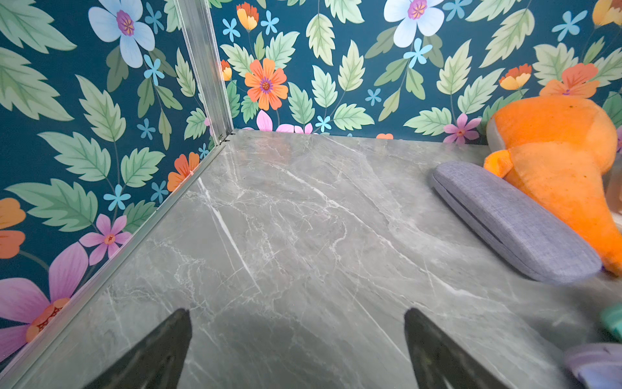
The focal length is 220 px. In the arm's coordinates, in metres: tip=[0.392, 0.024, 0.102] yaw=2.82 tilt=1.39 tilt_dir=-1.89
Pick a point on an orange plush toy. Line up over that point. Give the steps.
Orange plush toy: pixel (554, 136)
Going straight down, the gripper lands at: (303, 387)
Offset right in the picture ≈ 0.289 m
Offset up in the picture ≈ 0.190 m
Picture right, in the arm's axes = (cos(yaw), sin(yaw)) = (cos(2.82), sin(2.82)) = (-0.949, 0.316)
Picture up, in the arm's axes = (-sin(yaw), cos(yaw)) = (-0.316, -0.949)
Move = offset right × picture right + offset up × picture up = 0.289 × (-0.949, 0.316) + 0.190 × (-0.316, -0.949) = (-0.334, -0.089) m
Target = tip + move = (0.392, 0.024) + (-0.334, -0.089) = (0.058, -0.065) m
Length of the move = √((-0.334)² + (-0.089)²) = 0.346 m
Already lined up (within 0.02 m)? 0.346 ≥ 0.02, so no
